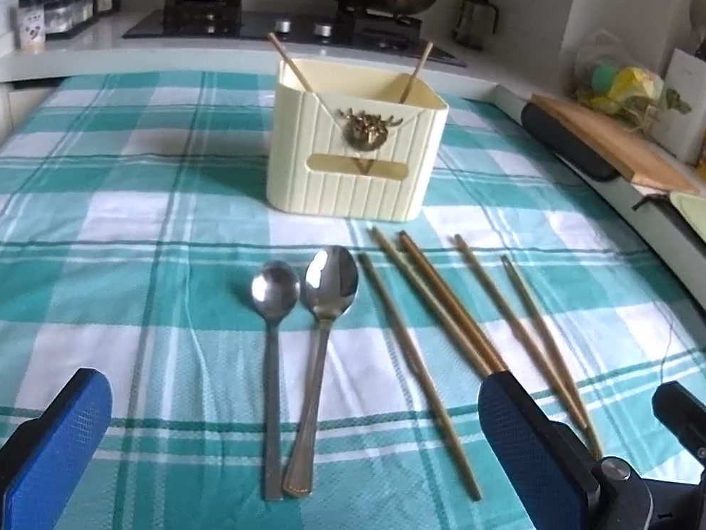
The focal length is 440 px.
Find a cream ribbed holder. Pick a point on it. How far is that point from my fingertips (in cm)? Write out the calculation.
Where the fingertips would meet: pixel (291, 362), depth ≈ 13.1 cm
Cream ribbed holder: pixel (317, 175), depth ≈ 40.9 cm
Ahead = object depth - fingertip depth = 40.9 - 13.1 = 27.8 cm
Right of the fingertips ≈ 2.4 cm
Down from the fingertips ≈ -10.2 cm
Distance = √(ahead² + right² + down²) = √(27.8² + 2.4² + (-10.2)²) = 29.7 cm
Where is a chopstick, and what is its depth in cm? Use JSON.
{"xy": [409, 347], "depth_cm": 30.8}
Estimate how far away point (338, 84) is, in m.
0.470
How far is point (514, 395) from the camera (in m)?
0.091
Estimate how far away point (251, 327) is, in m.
0.314
